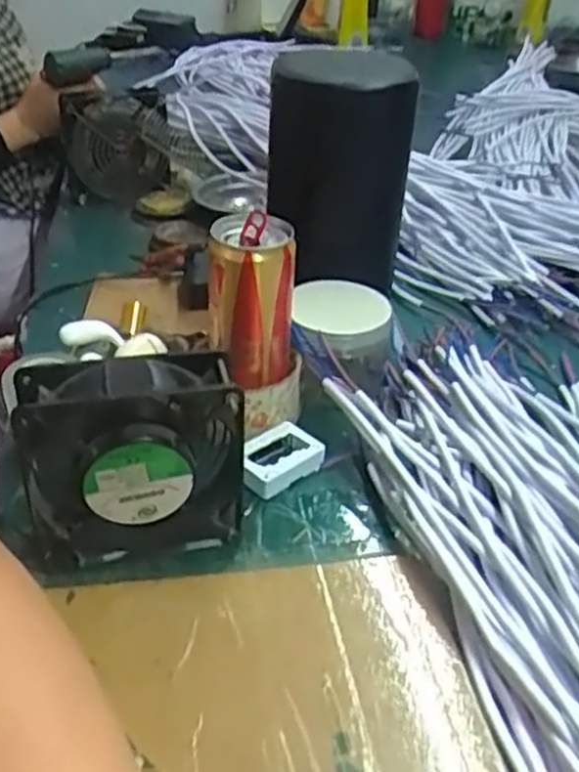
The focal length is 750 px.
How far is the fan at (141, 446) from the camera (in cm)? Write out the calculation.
Edges: (13, 439), (243, 439)
Physical span: about 13.4 cm
Span in pixels = 243 - 13 = 230 px
Depth = focal length * physical span / span in pixels = 750 * 13.4 / 230 = 43.7 cm
